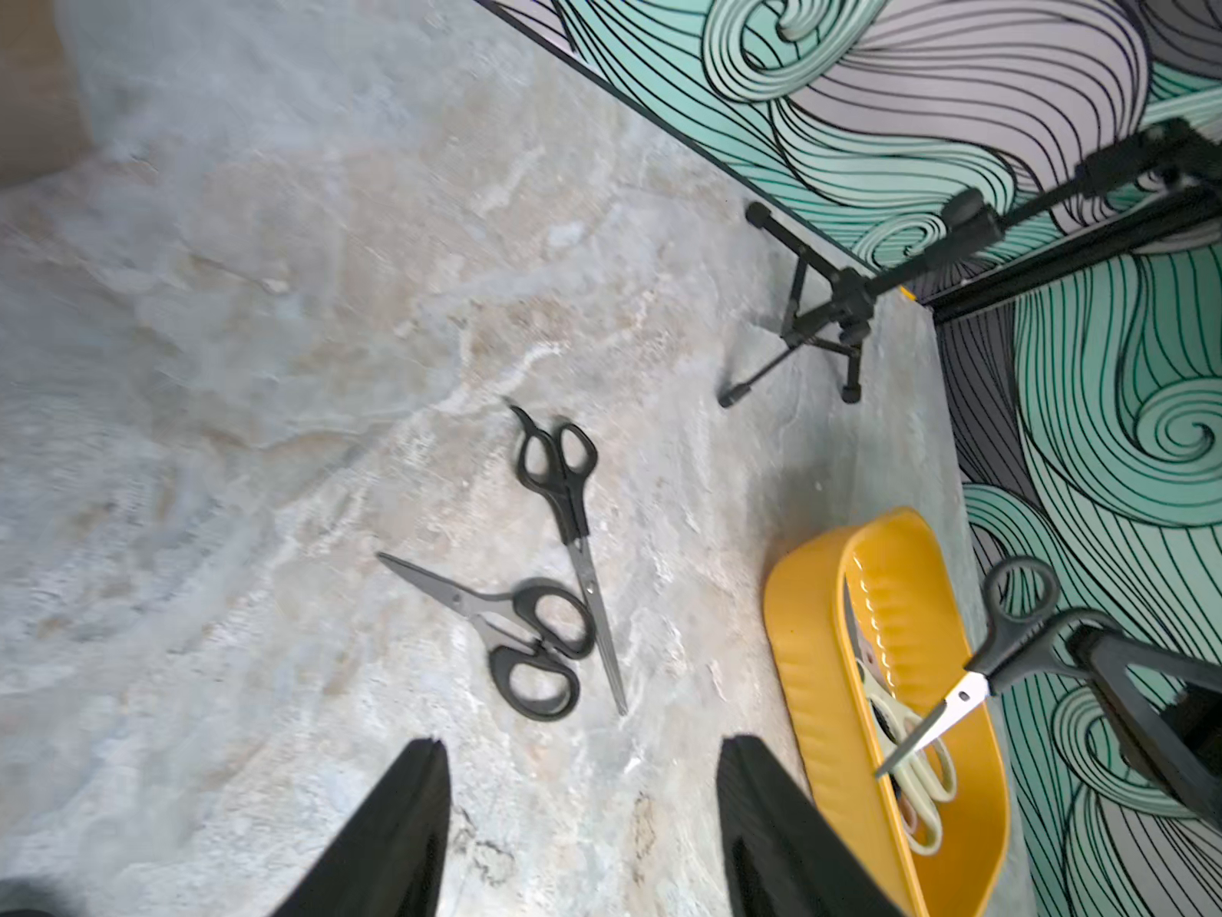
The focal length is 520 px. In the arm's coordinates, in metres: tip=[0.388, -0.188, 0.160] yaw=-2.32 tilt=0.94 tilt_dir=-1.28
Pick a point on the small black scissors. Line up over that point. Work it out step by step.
Small black scissors: at (1016, 650)
Spot straight below the gripper: (375, 694)
Offset right in the picture ≈ 0.295 m
Offset up in the picture ≈ 0.015 m
Picture right, in the arm's axes = (cos(yaw), sin(yaw)) = (cos(-2.32), sin(-2.32)) = (-0.681, -0.732)
Picture up, in the arm's axes = (-sin(yaw), cos(yaw)) = (0.732, -0.681)
Move = offset right × picture right + offset up × picture up = 0.295 × (-0.681, -0.732) + 0.015 × (0.732, -0.681) = (-0.190, -0.226) m
Goal = tip + move = (0.388, -0.188) + (-0.190, -0.226) = (0.198, -0.414) m
Distance to move = √((-0.190)² + (-0.226)²) = 0.295 m
Lined up to begin with (within 0.02 m)? 0.295 ≥ 0.02, so no
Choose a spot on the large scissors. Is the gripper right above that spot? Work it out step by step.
Large scissors: at (560, 478)
Spot straight below the gripper: (375, 694)
Offset right in the picture ≈ 0.083 m
Offset up in the picture ≈ 0.099 m
Picture right, in the arm's axes = (cos(yaw), sin(yaw)) = (cos(-2.32), sin(-2.32)) = (-0.681, -0.732)
Picture up, in the arm's axes = (-sin(yaw), cos(yaw)) = (0.732, -0.681)
Move = offset right × picture right + offset up × picture up = 0.083 × (-0.681, -0.732) + 0.099 × (0.732, -0.681) = (0.016, -0.128) m
Goal = tip + move = (0.388, -0.188) + (0.016, -0.128) = (0.404, -0.316) m
Distance to move = √(0.016² + (-0.128)²) = 0.129 m
Lined up (within 0.02 m)? 0.129 ≥ 0.02, so no
